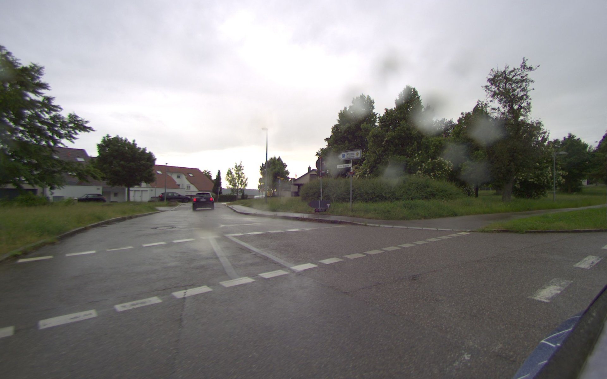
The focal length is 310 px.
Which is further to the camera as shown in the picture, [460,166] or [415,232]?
[460,166]

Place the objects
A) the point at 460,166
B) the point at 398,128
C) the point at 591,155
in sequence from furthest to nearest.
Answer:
the point at 591,155
the point at 460,166
the point at 398,128

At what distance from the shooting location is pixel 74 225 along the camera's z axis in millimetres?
9138

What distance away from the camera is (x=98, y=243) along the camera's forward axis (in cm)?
717

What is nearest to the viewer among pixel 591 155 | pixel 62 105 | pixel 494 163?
pixel 62 105

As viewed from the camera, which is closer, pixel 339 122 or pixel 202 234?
pixel 202 234

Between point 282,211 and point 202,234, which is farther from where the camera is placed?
point 282,211

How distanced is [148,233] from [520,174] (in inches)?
944

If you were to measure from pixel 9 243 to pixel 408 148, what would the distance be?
76.7 ft

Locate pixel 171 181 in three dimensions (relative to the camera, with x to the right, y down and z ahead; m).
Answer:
(-29.99, -1.01, 73.50)

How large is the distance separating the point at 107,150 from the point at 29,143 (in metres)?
14.5

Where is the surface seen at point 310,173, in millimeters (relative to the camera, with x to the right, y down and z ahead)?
(2414, -2605, 69562)

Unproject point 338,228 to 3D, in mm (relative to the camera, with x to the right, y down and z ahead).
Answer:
(1272, 1359, 10287)

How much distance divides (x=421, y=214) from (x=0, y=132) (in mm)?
20010

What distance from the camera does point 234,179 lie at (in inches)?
3006

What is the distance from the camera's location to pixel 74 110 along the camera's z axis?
17.9 meters

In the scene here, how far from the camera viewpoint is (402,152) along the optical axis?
2536 centimetres

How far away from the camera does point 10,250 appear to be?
6.04 meters

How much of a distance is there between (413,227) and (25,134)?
21.4 metres

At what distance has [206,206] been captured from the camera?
25.6 m

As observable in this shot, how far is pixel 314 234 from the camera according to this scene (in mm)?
8905

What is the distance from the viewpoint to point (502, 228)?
1074 cm

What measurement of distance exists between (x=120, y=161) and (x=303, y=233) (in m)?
31.4
